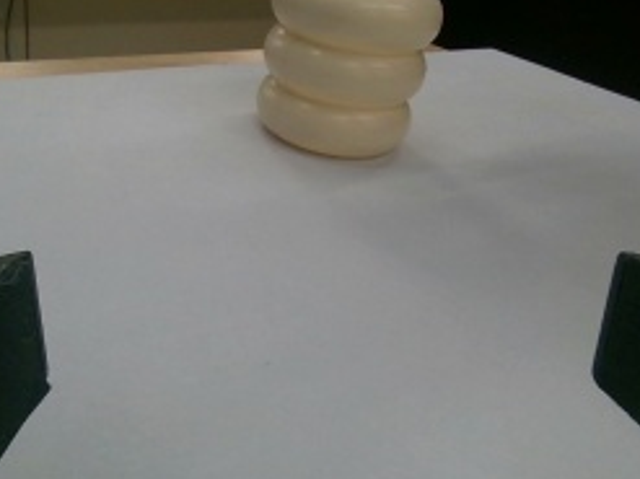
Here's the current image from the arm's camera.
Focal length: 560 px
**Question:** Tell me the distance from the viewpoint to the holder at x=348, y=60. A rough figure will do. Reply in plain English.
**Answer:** In this image, the depth of the holder at x=348, y=60 is roughly 33 centimeters.

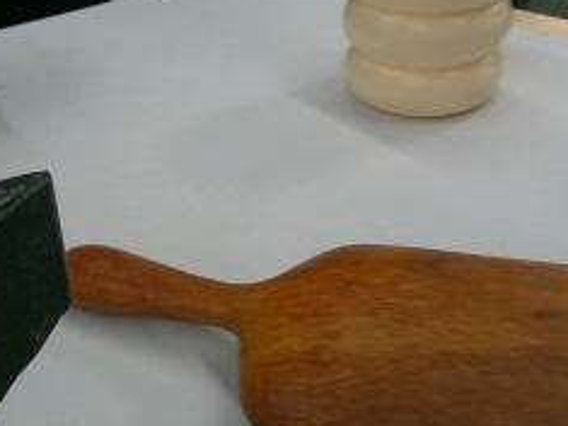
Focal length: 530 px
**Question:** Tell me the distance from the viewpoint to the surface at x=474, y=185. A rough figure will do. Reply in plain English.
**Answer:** In this image, the depth of the surface at x=474, y=185 is roughly 27 centimeters.

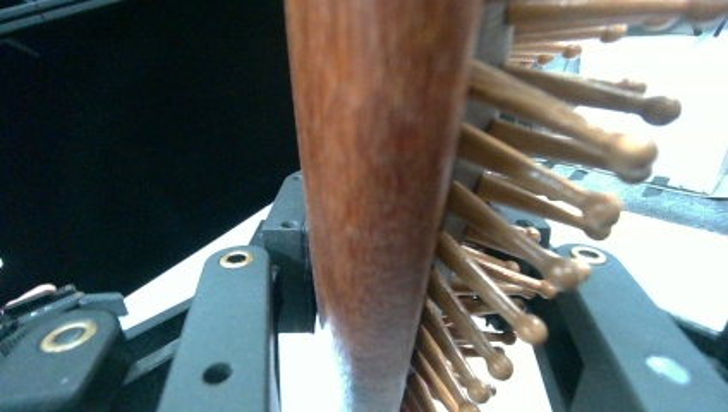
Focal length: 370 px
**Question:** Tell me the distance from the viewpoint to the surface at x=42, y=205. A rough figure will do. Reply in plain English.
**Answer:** In this image, the depth of the surface at x=42, y=205 is roughly 98 centimeters.

